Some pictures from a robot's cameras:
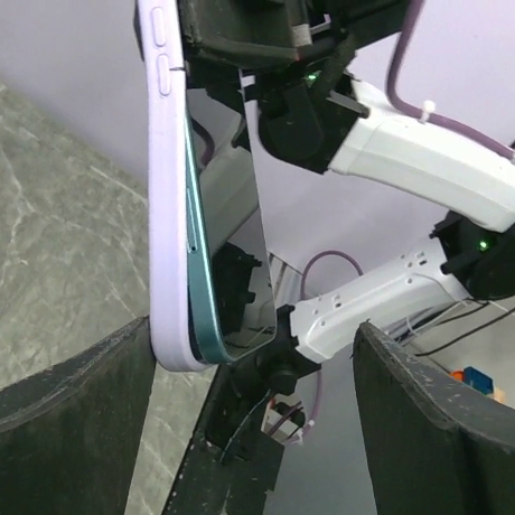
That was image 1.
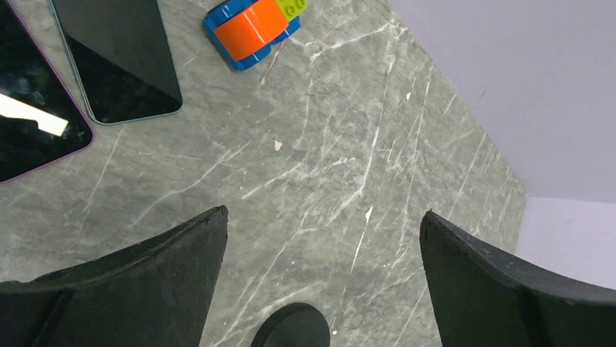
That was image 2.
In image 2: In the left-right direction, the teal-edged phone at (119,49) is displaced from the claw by sixteen centimetres left.
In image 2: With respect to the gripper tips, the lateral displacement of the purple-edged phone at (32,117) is twenty centimetres left.
